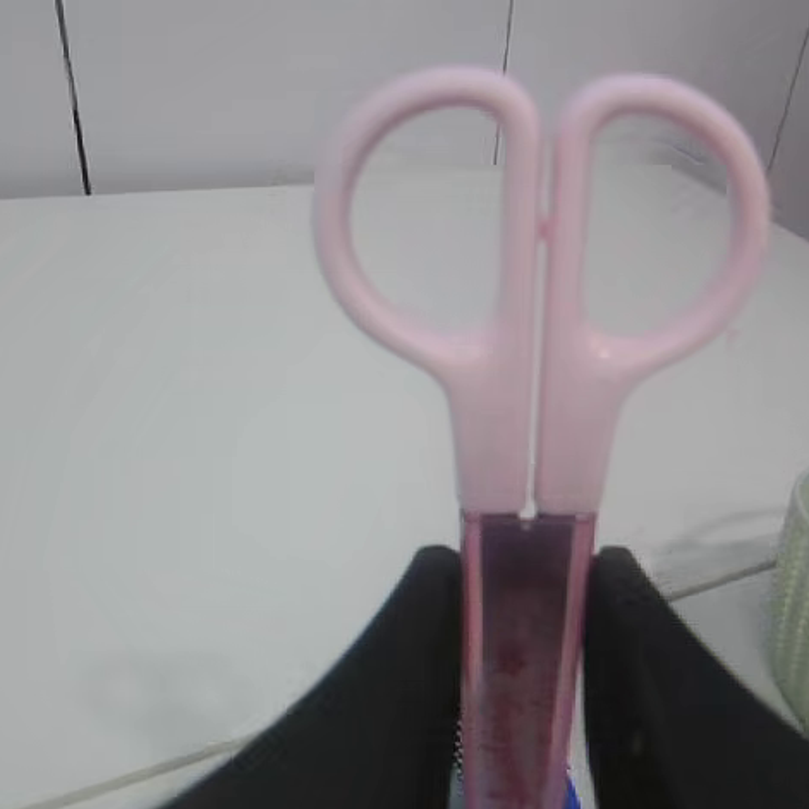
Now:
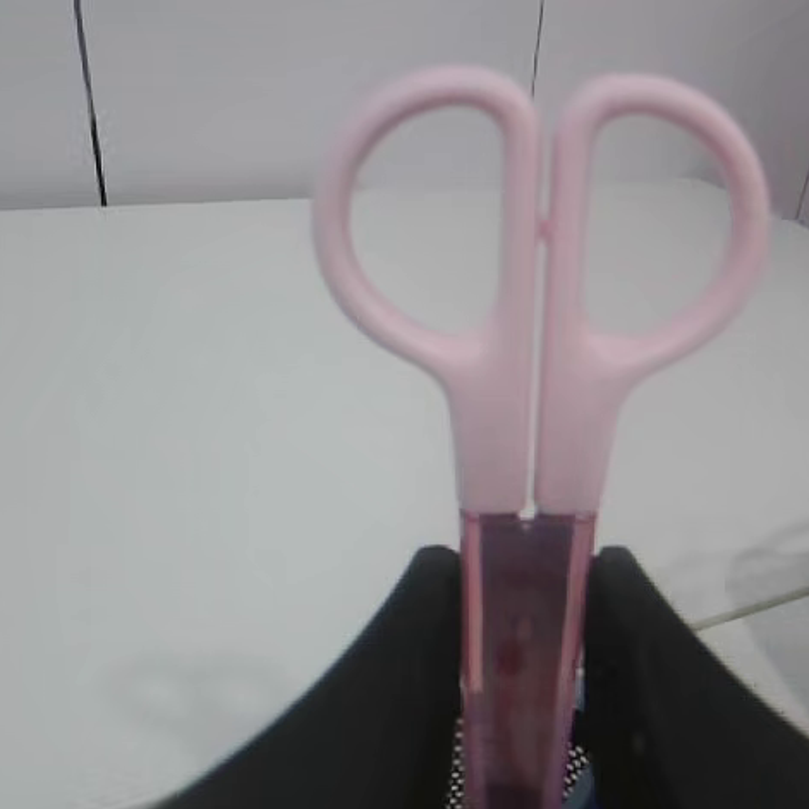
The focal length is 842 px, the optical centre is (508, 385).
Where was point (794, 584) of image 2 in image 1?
[710, 574]
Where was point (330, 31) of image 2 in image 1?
[306, 25]
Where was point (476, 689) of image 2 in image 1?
moved
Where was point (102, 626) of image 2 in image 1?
[94, 610]
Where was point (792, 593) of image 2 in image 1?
[708, 582]
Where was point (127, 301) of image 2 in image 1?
[111, 295]
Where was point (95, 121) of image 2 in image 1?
[77, 110]
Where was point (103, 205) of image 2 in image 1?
[86, 193]
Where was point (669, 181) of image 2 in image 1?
[636, 169]
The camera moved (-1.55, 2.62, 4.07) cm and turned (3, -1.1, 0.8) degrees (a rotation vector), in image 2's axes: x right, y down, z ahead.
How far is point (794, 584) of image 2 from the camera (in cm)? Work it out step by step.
In image 1: (710, 574)
Lens distortion: small
Without the rotation = (710, 574) rotated by (-3, 1.1, -0.8) degrees = (733, 619)
Disparity in x = 733 - 794 = -61 px
Pixels from centre = 733 - 508 = 225 px
Depth = (focal length * move right - pixels from centre * move ahead) / disparity = (842 * (-1.55) - 225 * 4.07) / (-61) = (-1305.1 - 915.75) / (-61) = -2220.85 / (-61) = 36.4 cm
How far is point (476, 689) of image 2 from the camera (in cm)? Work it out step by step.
In image 1: it moved, so can't triangulate
Estimated depth: about 11.2 cm
